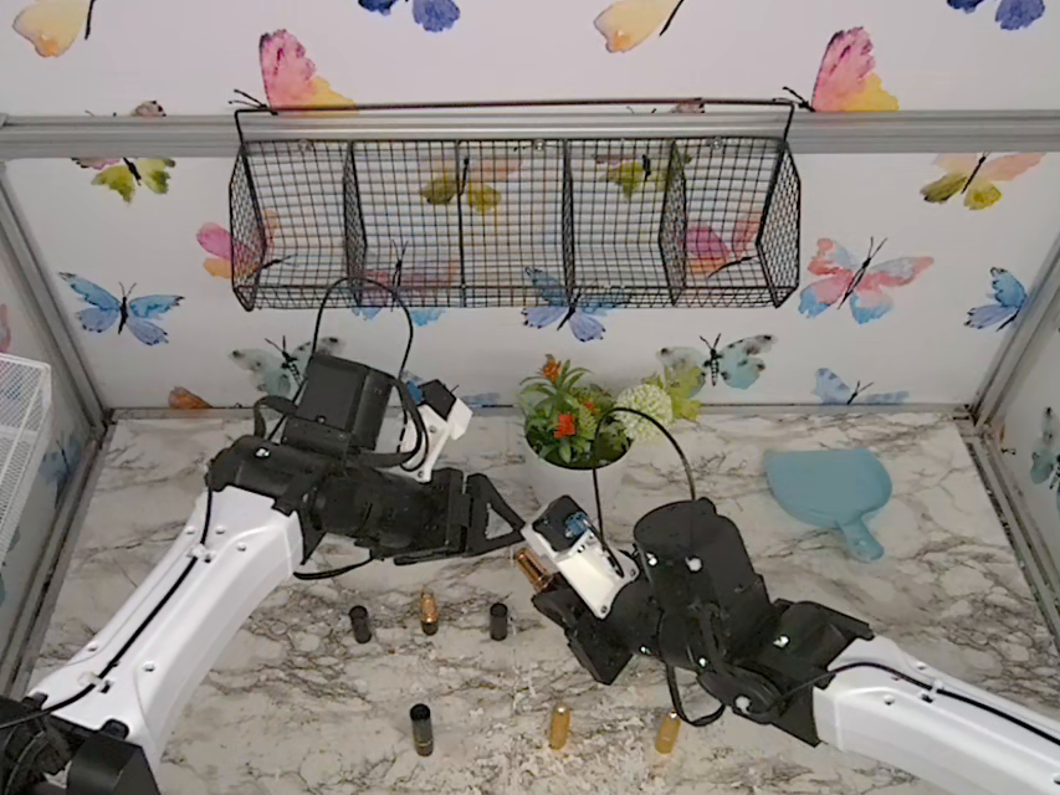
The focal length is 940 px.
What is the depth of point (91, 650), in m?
0.493
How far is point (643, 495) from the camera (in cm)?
115.4
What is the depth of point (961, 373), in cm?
121.0
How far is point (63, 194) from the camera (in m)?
1.019
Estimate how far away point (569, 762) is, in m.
0.932
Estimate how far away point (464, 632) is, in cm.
102.4
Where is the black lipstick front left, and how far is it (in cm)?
(424, 735), 90.5 cm
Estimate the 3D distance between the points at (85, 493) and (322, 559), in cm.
36.2
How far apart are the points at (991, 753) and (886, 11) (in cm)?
72.3
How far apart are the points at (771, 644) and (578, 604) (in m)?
0.163
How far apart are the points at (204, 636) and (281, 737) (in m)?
0.456
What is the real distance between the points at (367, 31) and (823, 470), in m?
0.732
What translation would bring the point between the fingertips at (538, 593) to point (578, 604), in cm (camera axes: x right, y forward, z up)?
2.6, -9.4, 0.1
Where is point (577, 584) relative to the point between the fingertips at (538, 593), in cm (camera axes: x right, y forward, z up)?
2.5, -9.8, 1.6
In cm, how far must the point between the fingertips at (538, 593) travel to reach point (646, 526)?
18.9
